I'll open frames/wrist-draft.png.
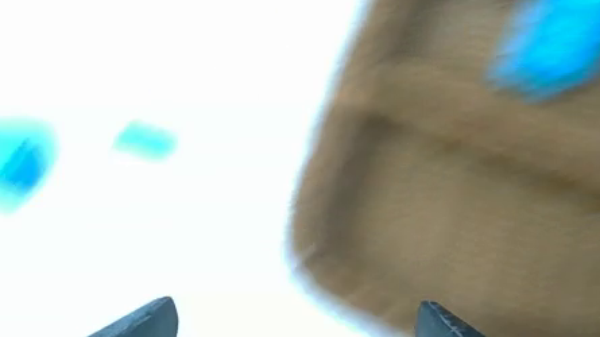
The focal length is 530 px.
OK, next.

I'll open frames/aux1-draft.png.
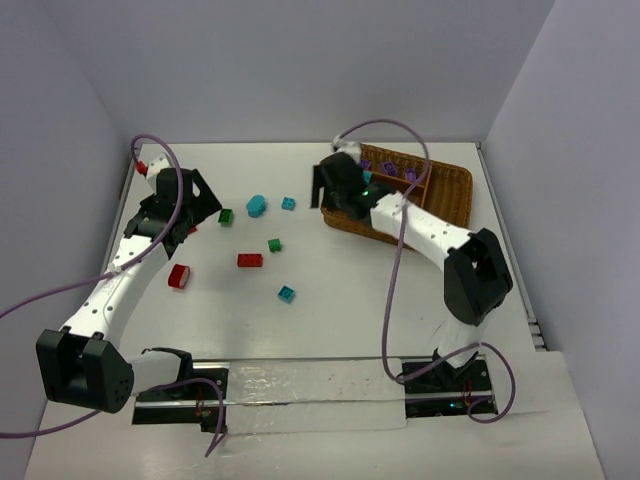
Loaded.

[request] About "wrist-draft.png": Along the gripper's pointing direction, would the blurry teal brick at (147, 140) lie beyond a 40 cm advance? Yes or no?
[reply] No.
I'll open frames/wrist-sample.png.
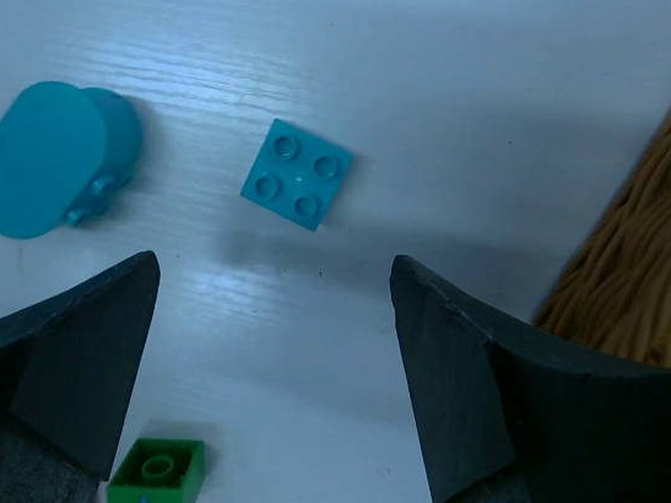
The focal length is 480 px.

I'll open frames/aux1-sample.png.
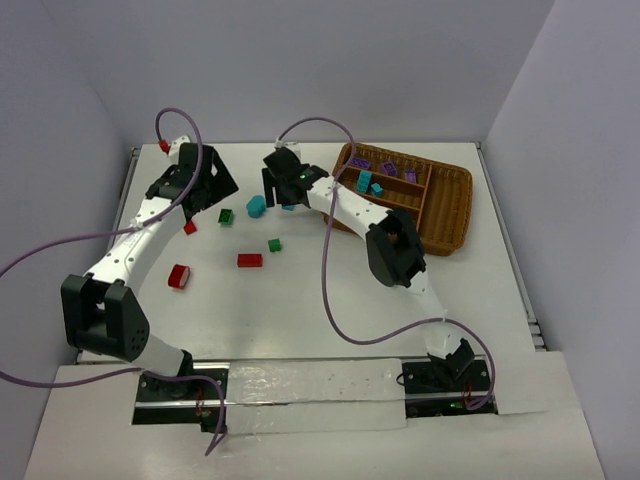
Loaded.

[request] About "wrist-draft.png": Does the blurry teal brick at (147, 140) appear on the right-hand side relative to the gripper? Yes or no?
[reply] No.
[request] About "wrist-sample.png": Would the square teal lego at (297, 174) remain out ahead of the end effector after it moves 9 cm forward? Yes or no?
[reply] No.
